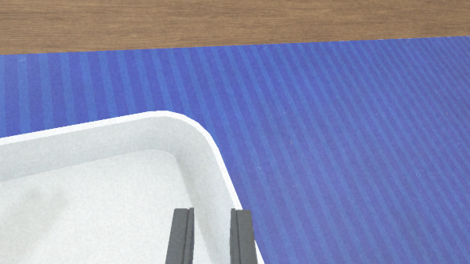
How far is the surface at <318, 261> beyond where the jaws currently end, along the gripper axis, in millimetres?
About 135 mm.
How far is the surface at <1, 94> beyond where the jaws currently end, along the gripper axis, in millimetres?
About 184 mm.
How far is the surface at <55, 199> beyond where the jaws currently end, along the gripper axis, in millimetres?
About 123 mm.
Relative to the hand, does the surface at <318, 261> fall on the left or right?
Right.
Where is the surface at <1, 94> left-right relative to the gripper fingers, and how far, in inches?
7.0 in to the left.
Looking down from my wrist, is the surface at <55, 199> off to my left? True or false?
True.
